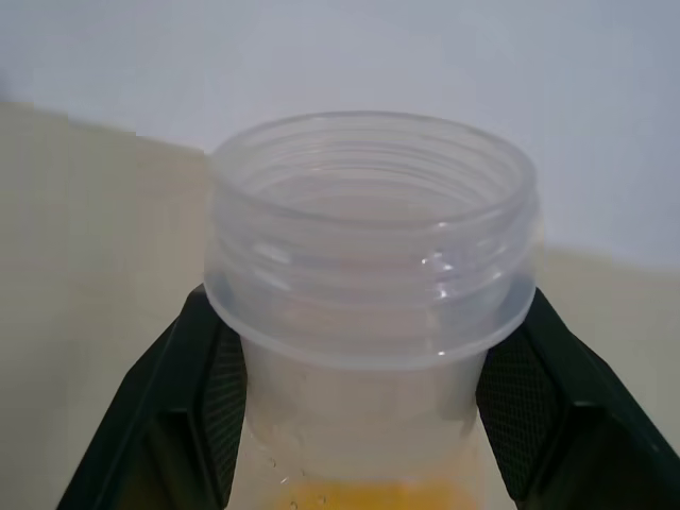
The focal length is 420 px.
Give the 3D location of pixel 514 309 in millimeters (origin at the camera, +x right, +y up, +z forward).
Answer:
(30, -9, 69)

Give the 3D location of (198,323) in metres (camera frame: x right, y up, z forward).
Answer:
(-0.022, -0.011, 0.066)

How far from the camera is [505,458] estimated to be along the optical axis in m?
0.070

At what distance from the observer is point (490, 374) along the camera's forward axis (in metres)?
0.072

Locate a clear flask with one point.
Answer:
[371,261]

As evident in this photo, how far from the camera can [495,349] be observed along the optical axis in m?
0.071

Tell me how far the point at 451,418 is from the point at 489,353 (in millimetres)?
15

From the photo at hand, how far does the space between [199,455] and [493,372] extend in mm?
49

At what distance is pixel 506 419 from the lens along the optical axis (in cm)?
6.9

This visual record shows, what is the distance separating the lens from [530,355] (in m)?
0.064

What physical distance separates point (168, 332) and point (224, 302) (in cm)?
1.0

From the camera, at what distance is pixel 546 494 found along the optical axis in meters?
0.063

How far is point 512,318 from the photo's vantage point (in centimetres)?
6.8

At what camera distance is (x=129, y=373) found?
62mm

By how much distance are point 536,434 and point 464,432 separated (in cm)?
2.1
